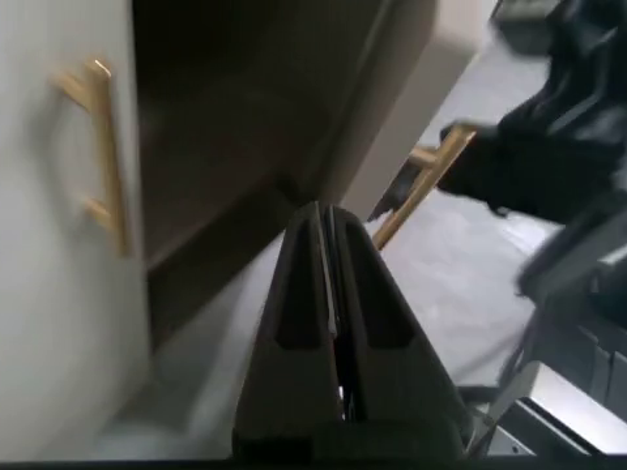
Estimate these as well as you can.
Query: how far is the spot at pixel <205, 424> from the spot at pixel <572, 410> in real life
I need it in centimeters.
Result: Roughly 58.1 cm.
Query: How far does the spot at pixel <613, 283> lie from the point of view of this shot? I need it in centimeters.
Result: I'd say 48.9 cm.
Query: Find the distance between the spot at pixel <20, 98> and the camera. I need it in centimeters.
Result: 20.2 cm.
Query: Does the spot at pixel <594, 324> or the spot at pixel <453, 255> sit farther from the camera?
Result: It would be the spot at pixel <453, 255>.
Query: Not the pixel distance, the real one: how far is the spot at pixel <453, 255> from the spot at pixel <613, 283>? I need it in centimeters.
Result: roughly 56.4 cm
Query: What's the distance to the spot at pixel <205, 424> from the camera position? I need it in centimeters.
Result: The spot at pixel <205, 424> sits about 74.9 cm away.
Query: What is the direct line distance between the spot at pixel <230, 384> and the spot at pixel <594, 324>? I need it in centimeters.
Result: About 59.3 cm, straight-line.
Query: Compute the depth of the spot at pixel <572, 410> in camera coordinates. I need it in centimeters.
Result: Depth: 40.7 cm.
